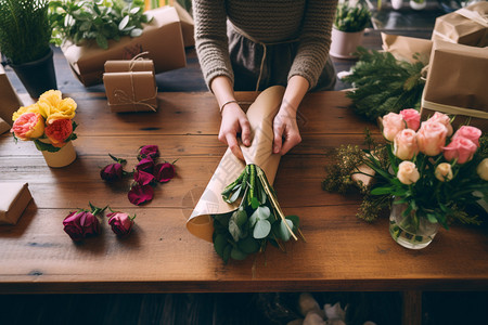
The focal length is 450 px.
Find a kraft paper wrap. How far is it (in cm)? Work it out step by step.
Location: (238, 166)
Endpoints: (195, 235), (283, 88)
Size in pixels = √((283 − 195)² + (235 − 88)²) = 171 px
Physical size ≈ 39.5 cm
Distance from the camera = focal length × physical size ÷ size in pixels = 450 × 39.5 ÷ 171 = 103.9 cm
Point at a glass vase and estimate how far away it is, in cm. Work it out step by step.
Location: (410, 228)
Endpoints: (390, 213), (431, 242)
Size in pixels = √((431 − 390)² + (242 − 213)²) = 50 px
Physical size ≈ 10.2 cm
Distance from the camera = focal length × physical size ÷ size in pixels = 450 × 10.2 ÷ 50 = 91.8 cm
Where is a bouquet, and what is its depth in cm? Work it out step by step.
Location: (47, 121)
Endpoints: (13, 133), (75, 109)
Size in pixels = √((75 − 13)² + (133 − 109)²) = 66 px
Physical size ≈ 15.5 cm
Distance from the camera = focal length × physical size ÷ size in pixels = 450 × 15.5 ÷ 66 = 105.7 cm
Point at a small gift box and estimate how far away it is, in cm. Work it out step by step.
Location: (130, 86)
Endpoints: (107, 61), (154, 111)
Size in pixels = √((154 − 107)² + (111 − 61)²) = 69 px
Physical size ≈ 19.3 cm
Distance from the camera = focal length × physical size ÷ size in pixels = 450 × 19.3 ÷ 69 = 125.9 cm
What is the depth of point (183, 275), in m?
0.910
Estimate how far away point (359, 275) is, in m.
0.910
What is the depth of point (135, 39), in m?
1.470
